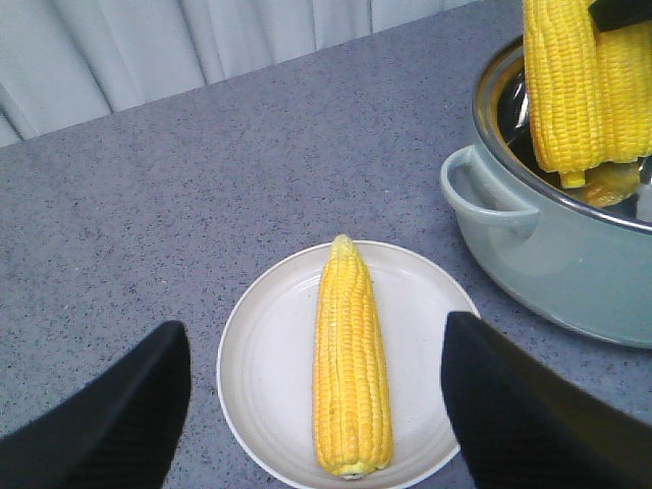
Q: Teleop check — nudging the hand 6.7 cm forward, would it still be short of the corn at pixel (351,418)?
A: Yes
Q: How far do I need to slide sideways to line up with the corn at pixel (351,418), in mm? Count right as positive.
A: +25
